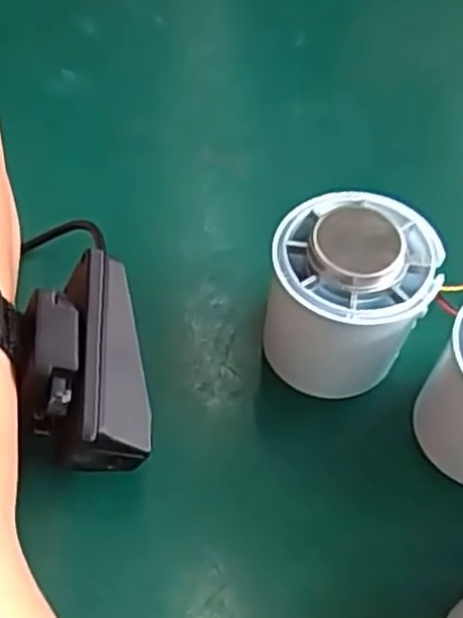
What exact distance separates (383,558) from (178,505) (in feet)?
0.239

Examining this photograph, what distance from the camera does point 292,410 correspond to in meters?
0.279

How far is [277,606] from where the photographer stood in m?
0.234

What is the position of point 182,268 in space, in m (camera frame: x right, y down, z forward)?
(-0.021, -0.016, 0.310)

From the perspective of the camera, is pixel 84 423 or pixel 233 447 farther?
pixel 233 447

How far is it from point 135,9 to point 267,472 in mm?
273

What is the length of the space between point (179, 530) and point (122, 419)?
5.0cm

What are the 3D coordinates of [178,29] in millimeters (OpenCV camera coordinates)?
(-29, -140, 403)

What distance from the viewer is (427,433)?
26.7 cm

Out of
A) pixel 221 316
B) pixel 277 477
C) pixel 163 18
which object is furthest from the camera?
pixel 163 18

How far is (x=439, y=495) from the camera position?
0.260 metres

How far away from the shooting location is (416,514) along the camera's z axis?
256 millimetres

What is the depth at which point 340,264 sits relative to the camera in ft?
0.798

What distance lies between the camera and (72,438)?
0.217m

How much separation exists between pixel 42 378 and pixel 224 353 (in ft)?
0.304

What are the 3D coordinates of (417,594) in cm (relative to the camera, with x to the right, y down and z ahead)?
(6.2, 9.5, 23.8)

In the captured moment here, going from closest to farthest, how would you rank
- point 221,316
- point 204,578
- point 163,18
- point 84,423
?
point 84,423 < point 204,578 < point 221,316 < point 163,18

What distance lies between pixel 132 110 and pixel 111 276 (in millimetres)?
141

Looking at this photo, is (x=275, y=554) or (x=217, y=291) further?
(x=217, y=291)

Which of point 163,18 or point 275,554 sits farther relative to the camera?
point 163,18

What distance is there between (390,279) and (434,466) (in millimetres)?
72

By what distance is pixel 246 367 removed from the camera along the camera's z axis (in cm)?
28.5

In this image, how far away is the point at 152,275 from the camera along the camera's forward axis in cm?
30.7
